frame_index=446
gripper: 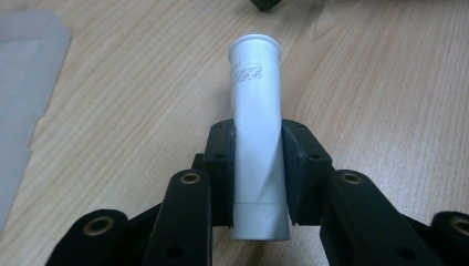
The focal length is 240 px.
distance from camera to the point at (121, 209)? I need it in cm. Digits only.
11.4
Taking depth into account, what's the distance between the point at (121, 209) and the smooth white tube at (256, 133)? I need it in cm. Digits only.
7.5
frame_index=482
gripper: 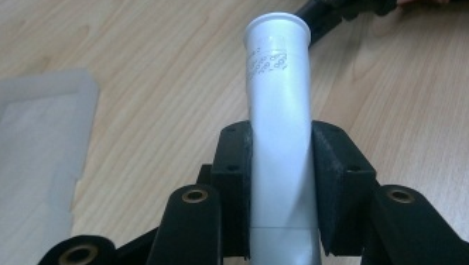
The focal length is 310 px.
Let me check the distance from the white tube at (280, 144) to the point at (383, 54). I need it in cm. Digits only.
15.3
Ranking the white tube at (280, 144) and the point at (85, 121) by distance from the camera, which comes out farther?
point at (85, 121)
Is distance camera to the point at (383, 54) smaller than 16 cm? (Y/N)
N
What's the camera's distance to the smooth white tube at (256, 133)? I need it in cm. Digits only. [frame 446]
9.5
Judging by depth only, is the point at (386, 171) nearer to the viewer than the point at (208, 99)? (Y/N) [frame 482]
Y
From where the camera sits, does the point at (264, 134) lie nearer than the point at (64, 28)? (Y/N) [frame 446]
Y
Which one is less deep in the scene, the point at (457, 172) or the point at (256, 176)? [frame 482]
point at (256, 176)
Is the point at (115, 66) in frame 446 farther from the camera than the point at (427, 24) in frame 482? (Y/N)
N
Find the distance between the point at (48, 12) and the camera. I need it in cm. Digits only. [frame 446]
16.1
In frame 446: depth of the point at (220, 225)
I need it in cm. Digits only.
8.2
